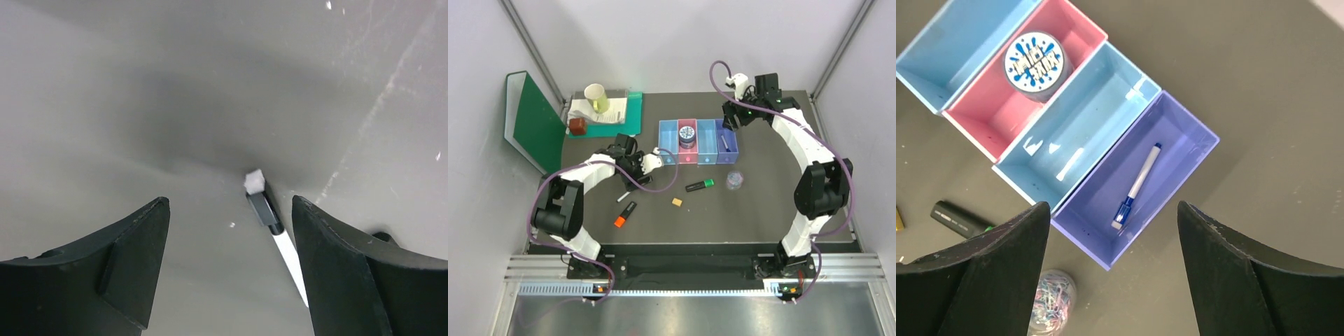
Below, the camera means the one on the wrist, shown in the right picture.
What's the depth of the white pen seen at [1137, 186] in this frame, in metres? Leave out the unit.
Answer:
0.330
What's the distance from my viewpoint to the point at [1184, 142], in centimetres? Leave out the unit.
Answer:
33.9
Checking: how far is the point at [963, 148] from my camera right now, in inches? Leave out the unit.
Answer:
13.9
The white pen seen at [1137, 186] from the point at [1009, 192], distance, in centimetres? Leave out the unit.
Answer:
16.4
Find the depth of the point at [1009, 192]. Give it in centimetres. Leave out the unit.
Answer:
35.0
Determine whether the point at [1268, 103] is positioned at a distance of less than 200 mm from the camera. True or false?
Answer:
False.
